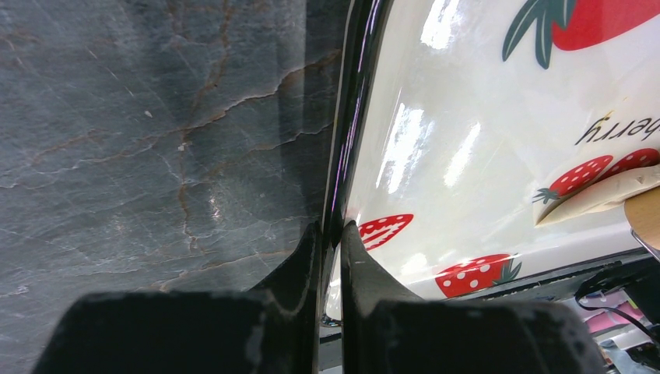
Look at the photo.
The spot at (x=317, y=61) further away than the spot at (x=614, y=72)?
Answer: nope
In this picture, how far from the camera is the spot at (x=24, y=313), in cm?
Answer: 15.0 centimeters
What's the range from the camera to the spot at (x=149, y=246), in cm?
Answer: 13.6 centimeters
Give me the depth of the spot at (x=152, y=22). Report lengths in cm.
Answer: 7.3 centimeters
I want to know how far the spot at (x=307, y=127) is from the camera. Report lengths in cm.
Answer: 10.9 centimeters
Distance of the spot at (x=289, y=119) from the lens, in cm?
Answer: 10.5 centimeters
